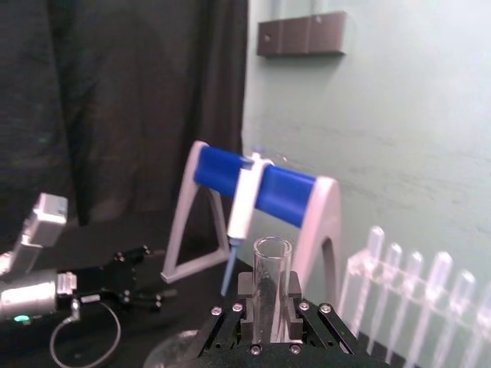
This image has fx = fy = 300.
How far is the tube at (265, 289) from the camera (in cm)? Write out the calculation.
True size ≈ 1.6 cm
Edges: (253, 289), (288, 290)
Size in the image = √((288 - 253)² + (290 - 289)²) = 35 px
Depth = focal length · true size / size in the image = 300 · 1.6 / 35 = 13.7 cm
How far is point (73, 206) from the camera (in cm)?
76.7
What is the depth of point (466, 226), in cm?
62.2
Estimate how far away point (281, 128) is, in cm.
90.1
